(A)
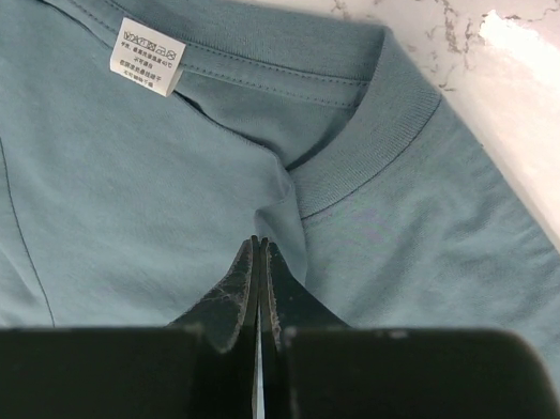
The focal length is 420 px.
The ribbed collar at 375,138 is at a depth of one hundred fifty-one millimetres.
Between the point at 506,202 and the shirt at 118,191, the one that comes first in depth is the point at 506,202.
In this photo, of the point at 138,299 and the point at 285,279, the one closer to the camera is the point at 285,279.
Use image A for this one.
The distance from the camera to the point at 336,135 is one hundred fifty-nine millimetres.
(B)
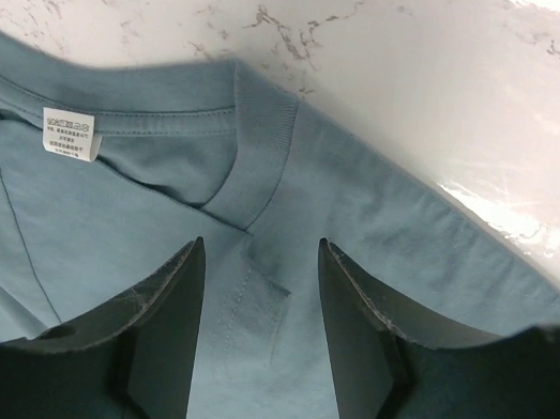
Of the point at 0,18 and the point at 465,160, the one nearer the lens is the point at 465,160.
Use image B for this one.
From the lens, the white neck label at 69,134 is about one hundred seventy-seven millimetres away.
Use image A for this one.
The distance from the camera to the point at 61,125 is one hundred ninety-three millimetres.
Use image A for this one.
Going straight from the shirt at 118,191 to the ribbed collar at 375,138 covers one hundred twenty-five millimetres.
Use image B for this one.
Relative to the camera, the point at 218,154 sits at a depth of one hundred seventy-five millimetres.
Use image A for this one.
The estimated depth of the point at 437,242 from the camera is one hundred sixty-eight millimetres.
